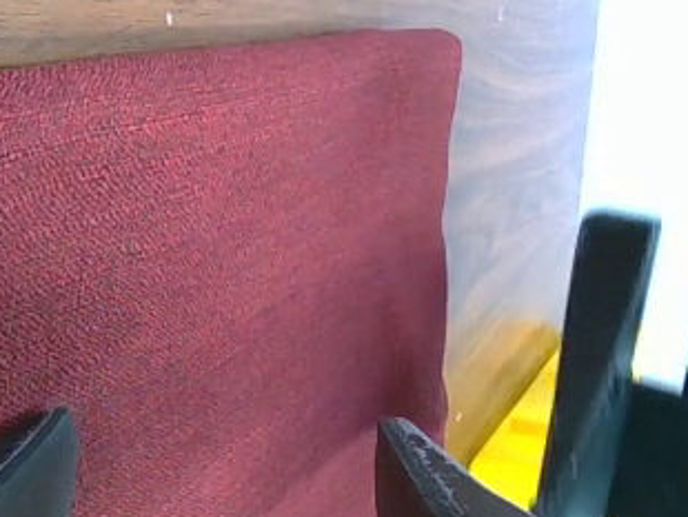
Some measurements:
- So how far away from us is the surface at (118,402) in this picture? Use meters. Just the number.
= 0.159
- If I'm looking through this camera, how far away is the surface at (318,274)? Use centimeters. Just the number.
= 23.1
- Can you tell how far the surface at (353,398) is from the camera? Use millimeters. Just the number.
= 267
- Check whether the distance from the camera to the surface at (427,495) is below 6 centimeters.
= nope
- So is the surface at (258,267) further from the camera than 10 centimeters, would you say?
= yep
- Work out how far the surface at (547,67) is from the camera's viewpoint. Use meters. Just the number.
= 0.546
